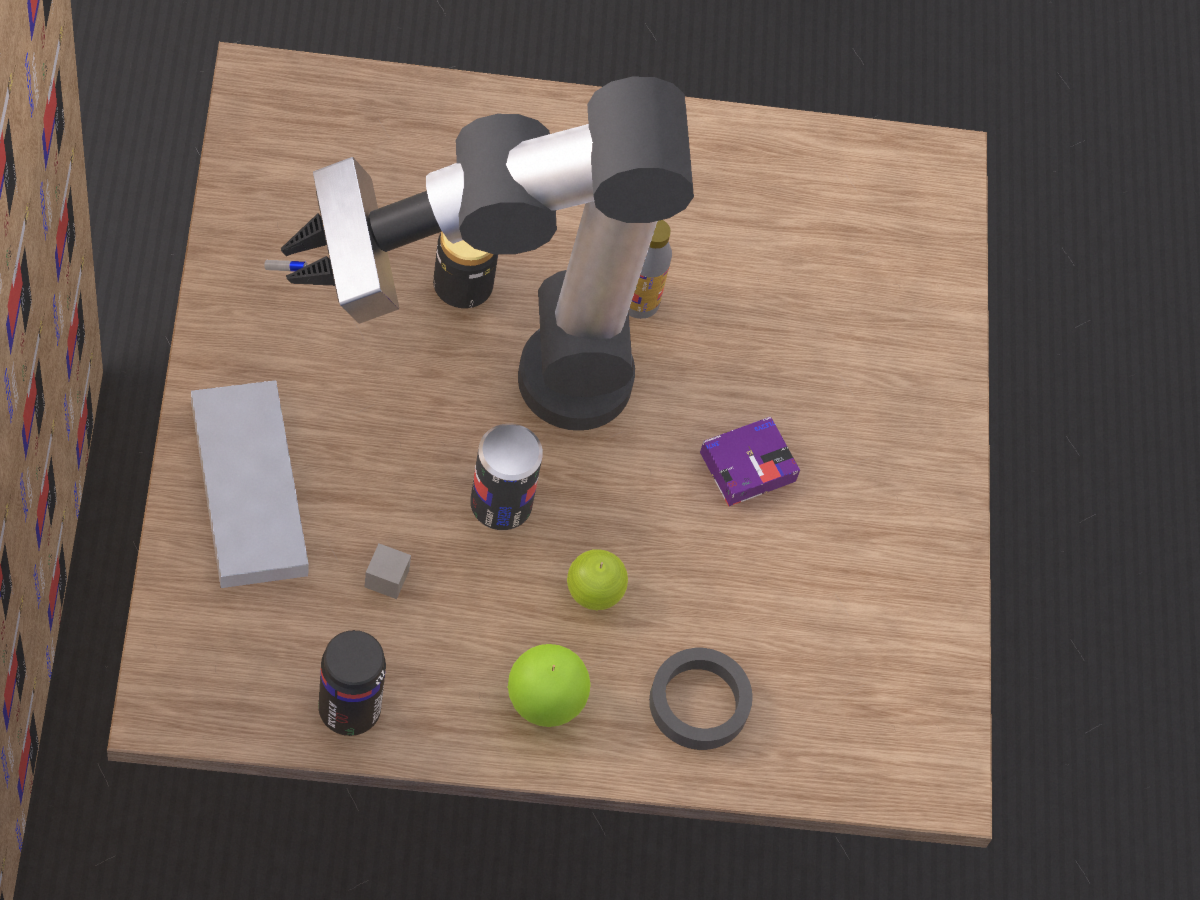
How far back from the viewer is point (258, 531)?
2.86m

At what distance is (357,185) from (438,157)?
395 millimetres

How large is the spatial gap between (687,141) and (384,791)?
51.75 inches

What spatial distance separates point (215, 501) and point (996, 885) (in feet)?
4.37

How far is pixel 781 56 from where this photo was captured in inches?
168.61

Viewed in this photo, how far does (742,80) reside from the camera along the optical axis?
13.952 feet

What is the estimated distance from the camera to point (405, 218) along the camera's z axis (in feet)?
8.95

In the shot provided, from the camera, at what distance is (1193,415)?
13.312 ft

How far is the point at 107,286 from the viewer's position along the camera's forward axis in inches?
155.63

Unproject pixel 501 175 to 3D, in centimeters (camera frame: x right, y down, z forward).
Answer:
(-9.5, -26.5, 267.6)

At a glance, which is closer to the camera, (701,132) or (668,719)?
(668,719)

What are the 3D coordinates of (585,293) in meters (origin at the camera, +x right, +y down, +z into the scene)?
(-0.015, -0.158, 2.800)

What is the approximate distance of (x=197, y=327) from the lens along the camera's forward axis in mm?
2997

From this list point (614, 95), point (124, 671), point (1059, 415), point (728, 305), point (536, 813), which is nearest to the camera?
point (614, 95)

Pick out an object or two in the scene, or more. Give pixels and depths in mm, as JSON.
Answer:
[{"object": "battery", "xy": [284, 265], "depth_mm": 2770}, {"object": "box", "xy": [249, 484], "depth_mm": 2882}]

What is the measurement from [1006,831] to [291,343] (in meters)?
1.29

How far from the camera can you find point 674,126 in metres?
2.60

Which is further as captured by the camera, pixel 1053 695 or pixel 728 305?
pixel 1053 695
